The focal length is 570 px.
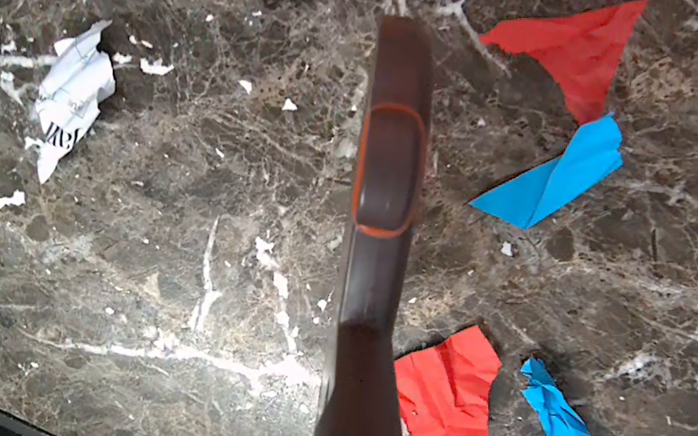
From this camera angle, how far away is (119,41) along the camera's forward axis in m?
0.37

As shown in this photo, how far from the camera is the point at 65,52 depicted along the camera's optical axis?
0.37 meters

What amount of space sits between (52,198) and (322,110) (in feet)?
0.62

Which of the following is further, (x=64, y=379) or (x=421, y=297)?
(x=64, y=379)

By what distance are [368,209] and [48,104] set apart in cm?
30.0

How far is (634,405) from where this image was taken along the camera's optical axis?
0.32 meters

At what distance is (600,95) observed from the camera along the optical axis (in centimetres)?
31.6

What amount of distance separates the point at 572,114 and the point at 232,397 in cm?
26.0

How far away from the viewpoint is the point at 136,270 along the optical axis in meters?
0.38

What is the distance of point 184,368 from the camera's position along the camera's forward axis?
0.37m

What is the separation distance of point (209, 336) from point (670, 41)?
1.007 feet

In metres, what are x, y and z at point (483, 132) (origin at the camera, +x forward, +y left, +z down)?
(0.332, -0.076, -0.041)

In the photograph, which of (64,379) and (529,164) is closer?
(529,164)

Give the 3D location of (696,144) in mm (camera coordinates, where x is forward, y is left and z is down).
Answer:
(312, -185, -34)

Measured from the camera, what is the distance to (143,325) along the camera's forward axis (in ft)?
1.23

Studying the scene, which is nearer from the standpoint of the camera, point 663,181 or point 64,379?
point 663,181

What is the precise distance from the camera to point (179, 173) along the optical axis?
0.37 meters
